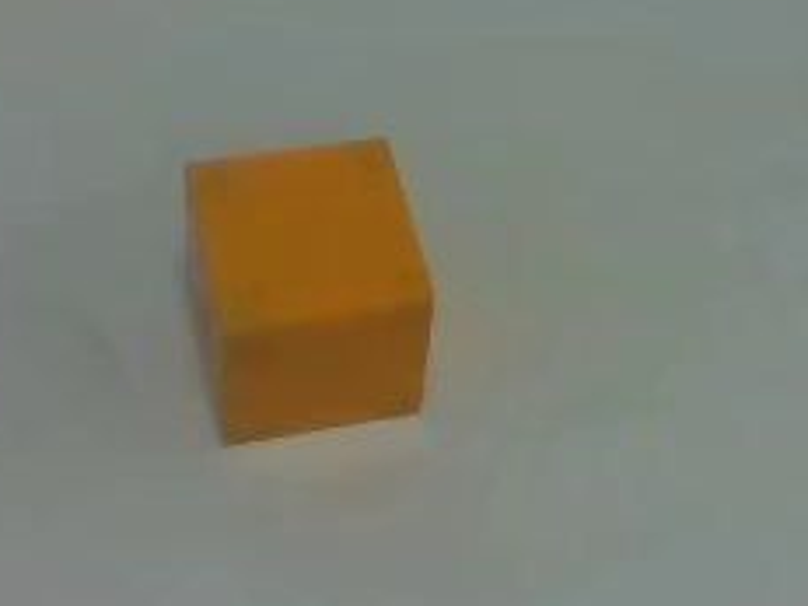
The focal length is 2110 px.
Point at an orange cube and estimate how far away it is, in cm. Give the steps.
Pixel: (306, 292)
Edges: (289, 151), (335, 428)
Apparent size = sqrt((335 - 289)^2 + (428 - 151)^2) = 281 px
Real size ≈ 5.4 cm
Depth = focal length * real size / apparent size = 2110 * 5.4 / 281 = 40.5 cm
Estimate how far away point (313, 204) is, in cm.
39.3
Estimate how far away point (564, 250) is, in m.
0.44
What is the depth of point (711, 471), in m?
0.41
